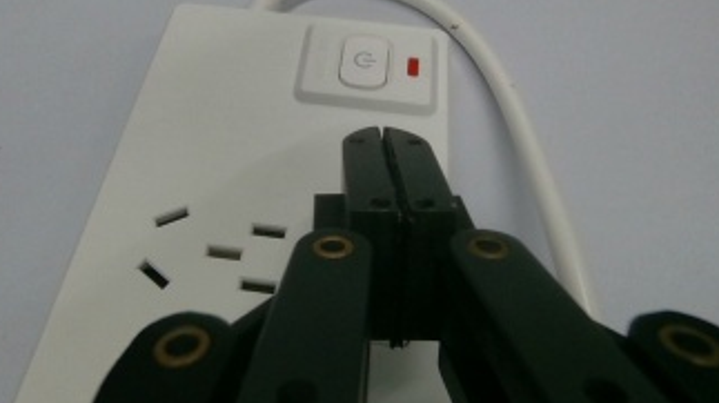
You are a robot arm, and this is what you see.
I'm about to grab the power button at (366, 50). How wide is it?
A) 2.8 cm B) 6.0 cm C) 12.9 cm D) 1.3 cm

D)

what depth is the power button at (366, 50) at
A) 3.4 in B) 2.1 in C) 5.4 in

C)

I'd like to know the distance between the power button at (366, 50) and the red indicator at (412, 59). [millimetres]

14 mm

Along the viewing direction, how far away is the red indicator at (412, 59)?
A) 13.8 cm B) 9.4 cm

A)

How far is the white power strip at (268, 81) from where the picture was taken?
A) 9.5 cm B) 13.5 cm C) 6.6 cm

B)

